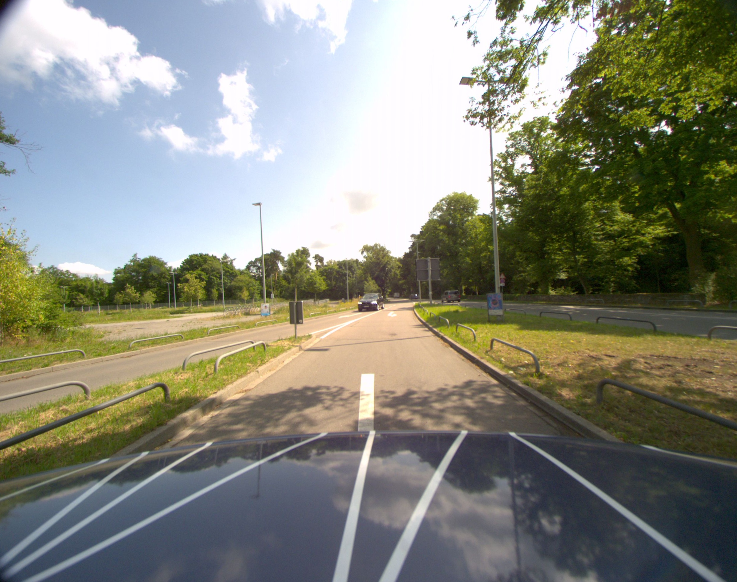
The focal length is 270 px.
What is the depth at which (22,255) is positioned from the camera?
10967 millimetres

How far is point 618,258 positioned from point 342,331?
2242 cm

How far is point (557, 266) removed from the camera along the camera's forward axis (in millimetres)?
31658

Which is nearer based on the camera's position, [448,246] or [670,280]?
[670,280]

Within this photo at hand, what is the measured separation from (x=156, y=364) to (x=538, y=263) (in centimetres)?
3655

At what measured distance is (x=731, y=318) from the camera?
1082cm

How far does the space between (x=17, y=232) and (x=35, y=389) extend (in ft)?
31.1

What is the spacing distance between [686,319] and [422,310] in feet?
44.5

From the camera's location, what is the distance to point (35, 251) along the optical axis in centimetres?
1136

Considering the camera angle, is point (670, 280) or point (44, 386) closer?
point (44, 386)

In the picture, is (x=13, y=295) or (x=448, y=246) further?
(x=448, y=246)

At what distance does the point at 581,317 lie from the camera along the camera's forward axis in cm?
1367

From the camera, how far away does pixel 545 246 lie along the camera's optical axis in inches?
1229

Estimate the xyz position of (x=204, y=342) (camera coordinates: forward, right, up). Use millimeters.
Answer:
(11245, -6726, -2114)

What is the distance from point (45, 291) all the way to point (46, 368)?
6.31m

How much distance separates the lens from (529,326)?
10220mm

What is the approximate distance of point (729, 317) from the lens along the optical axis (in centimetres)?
1143

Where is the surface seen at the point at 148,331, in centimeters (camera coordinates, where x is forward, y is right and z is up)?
(1656, -1323, -242)

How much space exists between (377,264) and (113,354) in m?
55.3

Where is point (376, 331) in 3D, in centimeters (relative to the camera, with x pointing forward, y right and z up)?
(1202, 36, -180)

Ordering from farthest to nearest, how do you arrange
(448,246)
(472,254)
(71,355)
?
(448,246)
(472,254)
(71,355)

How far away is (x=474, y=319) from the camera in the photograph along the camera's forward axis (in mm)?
12581

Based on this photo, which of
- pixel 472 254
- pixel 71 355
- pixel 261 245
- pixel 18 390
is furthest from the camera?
pixel 472 254
